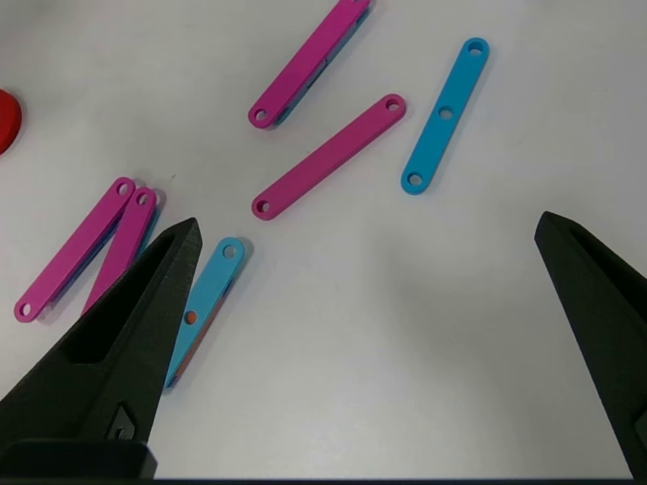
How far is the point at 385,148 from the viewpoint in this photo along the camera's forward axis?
29.9 cm

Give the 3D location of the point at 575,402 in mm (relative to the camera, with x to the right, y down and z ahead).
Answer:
(139, 88, 235)

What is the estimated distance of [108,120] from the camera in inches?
14.24

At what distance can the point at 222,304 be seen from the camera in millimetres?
298

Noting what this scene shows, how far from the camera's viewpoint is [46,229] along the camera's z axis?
34.9 cm

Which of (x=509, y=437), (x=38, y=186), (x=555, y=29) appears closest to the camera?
(x=509, y=437)

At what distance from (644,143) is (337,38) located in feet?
0.693

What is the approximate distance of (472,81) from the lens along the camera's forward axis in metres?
0.289

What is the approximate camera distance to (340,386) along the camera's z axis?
0.266 m

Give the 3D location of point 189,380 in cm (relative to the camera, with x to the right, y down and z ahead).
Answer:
(-8.8, 9.1, 29.0)

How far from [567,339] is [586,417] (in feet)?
0.139

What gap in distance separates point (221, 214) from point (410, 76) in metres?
0.165

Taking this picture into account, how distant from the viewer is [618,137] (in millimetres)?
265

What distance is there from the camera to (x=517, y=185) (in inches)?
10.72

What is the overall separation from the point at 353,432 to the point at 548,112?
0.235 metres

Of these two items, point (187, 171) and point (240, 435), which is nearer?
point (240, 435)

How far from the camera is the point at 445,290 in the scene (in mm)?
266

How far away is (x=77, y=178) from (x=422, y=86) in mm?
277

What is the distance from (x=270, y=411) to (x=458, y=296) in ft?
0.446

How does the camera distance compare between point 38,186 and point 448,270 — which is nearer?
point 448,270

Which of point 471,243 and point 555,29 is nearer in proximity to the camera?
point 471,243

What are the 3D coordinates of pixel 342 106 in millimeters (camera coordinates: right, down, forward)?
(14, -98, 315)

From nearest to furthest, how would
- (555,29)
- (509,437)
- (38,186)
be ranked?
(509,437) → (555,29) → (38,186)
